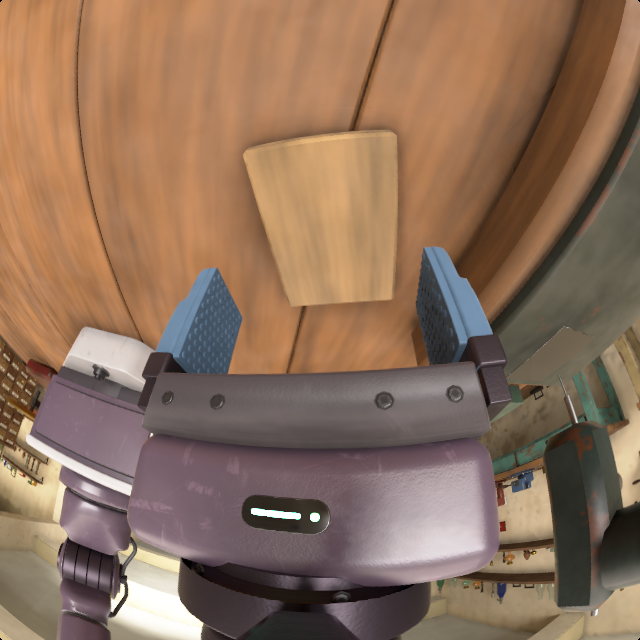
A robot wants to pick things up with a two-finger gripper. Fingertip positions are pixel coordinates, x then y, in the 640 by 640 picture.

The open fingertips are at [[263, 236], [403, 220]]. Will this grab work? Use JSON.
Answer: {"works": true}

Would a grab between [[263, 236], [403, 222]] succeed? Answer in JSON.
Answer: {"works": true}

